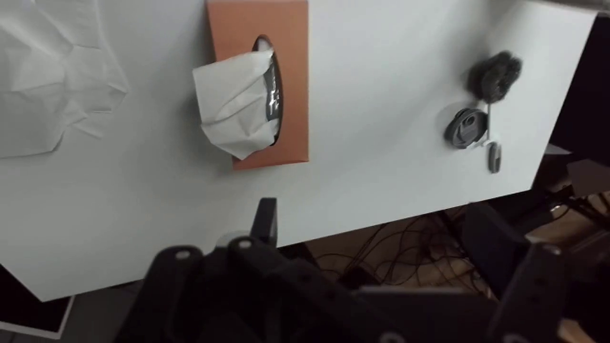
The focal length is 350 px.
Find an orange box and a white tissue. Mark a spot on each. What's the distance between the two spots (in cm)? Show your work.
Orange box: pixel (246, 19), depth ≈ 40.7 cm
White tissue: pixel (240, 131), depth ≈ 45.8 cm
Difference in the image plane ≈ 12.6 cm
Depth difference = 45.8 − 40.7 = 5.1 cm
Distance = √(difference in the image plane² + depth difference²) = √(12.6² + 5.1²) = 13.6 cm
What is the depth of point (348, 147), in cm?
70.7
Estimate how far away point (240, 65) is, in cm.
41.8
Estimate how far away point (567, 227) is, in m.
2.337
